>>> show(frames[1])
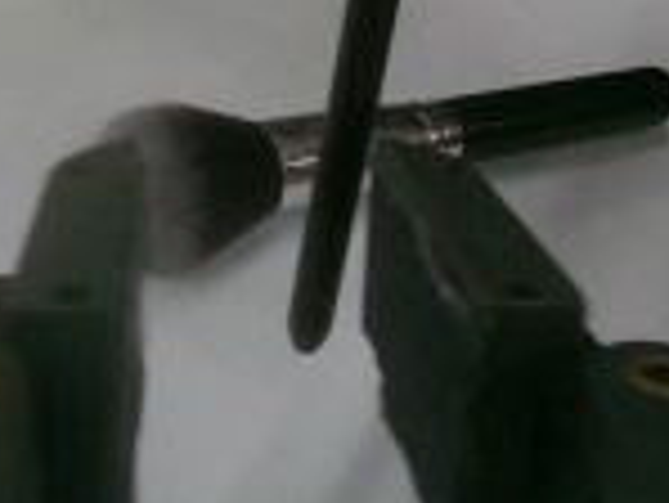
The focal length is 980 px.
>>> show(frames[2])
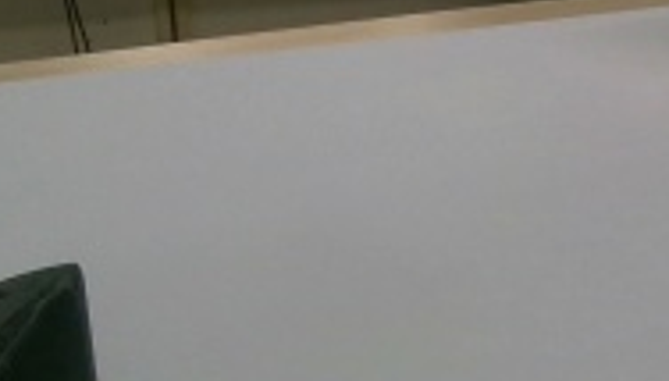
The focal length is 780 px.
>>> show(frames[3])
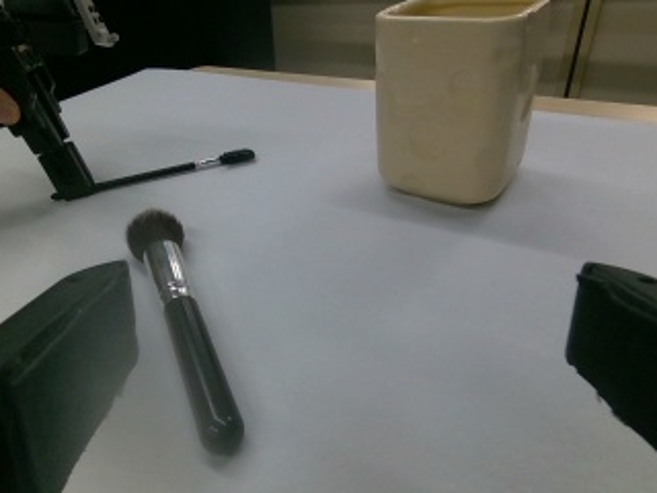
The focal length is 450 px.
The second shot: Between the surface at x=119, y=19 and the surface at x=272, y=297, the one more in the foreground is the surface at x=272, y=297.
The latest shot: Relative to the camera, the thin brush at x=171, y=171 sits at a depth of 362 mm.
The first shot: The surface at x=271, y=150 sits 203 mm from the camera.
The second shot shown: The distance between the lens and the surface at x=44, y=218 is 313 mm.
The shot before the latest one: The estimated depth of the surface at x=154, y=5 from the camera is 1549 mm.
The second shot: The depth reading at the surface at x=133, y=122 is 385 mm.
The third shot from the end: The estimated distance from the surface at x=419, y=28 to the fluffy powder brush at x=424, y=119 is 71 mm.
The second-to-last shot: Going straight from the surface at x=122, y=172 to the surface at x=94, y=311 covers 95 mm.
